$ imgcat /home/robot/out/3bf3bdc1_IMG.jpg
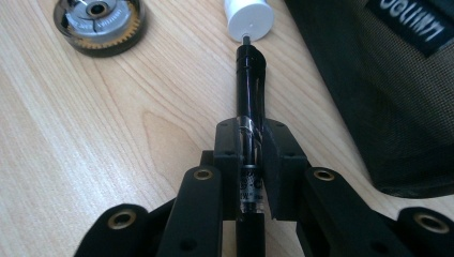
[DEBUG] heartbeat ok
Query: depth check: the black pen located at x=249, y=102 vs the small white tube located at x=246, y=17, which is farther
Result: small white tube
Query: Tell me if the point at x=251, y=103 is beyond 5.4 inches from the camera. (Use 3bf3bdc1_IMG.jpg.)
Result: no
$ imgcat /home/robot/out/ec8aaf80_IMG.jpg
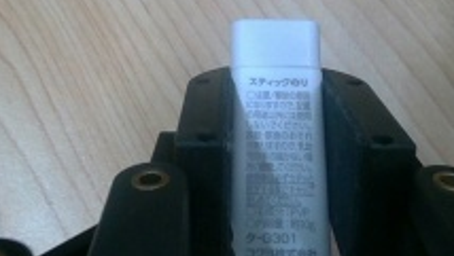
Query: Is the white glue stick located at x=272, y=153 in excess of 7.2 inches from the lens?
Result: no
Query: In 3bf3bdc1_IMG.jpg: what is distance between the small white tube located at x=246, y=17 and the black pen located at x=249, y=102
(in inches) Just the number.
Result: 2.2
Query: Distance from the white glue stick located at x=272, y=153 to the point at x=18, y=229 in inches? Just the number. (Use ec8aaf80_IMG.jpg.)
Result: 2.9
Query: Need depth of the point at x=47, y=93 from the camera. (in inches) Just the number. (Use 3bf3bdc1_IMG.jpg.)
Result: 5.0
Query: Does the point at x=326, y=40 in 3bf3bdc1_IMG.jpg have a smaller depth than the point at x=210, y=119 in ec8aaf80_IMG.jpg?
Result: no
